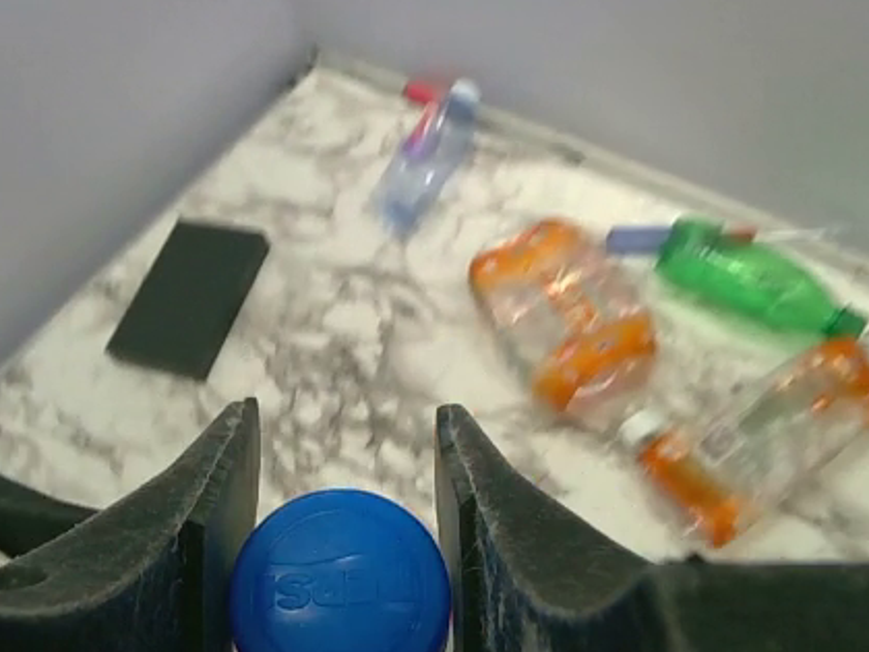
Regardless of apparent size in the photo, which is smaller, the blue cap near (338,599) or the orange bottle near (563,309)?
blue cap
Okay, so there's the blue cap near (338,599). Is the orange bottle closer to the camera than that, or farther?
farther
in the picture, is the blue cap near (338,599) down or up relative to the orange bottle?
down
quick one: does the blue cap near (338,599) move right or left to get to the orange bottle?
right
